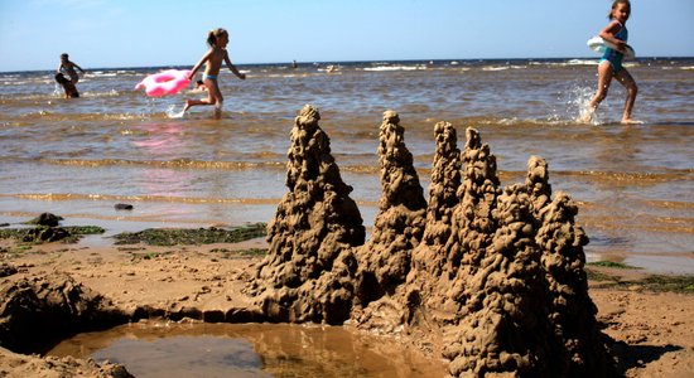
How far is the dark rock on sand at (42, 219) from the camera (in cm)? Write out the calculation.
Opposite edges: (25, 223), (63, 218)
Real size ≈ 32.8 cm
Size in pixels = √((63 − 25)² + (223 − 218)²) = 38 px
Focal length ≈ 900 px
Distance = focal length × real size / size in pixels = 900 × 32.8 / 38 = 776.8 cm
